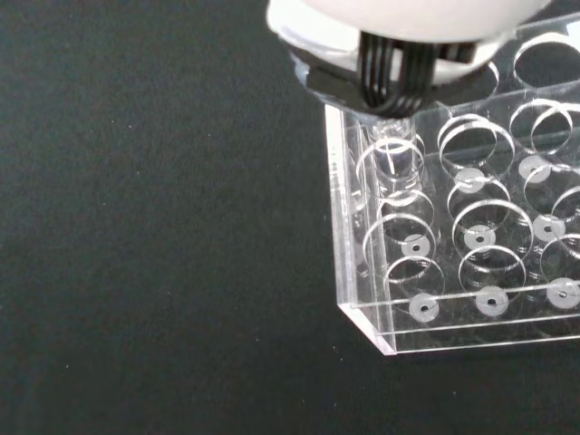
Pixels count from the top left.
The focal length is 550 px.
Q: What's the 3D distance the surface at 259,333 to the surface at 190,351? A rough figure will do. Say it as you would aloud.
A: Thirty-one millimetres
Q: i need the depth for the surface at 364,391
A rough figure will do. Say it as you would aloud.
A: Two hundred five millimetres
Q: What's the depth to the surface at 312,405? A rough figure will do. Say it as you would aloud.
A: Two hundred nine millimetres
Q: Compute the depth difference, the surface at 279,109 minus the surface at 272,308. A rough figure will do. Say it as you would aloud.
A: Thirty-eight millimetres
